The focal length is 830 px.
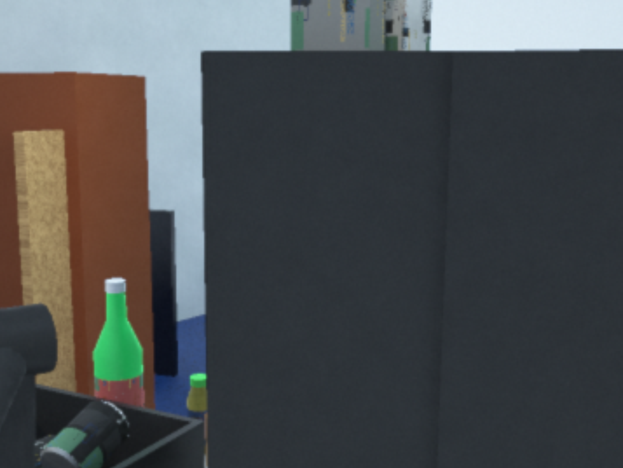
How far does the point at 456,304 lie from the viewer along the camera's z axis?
81.0cm

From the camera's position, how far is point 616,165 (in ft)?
2.439

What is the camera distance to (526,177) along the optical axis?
2.528 feet

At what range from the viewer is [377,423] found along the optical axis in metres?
0.847

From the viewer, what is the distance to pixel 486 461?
2.701 ft

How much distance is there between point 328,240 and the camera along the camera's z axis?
2.695 feet
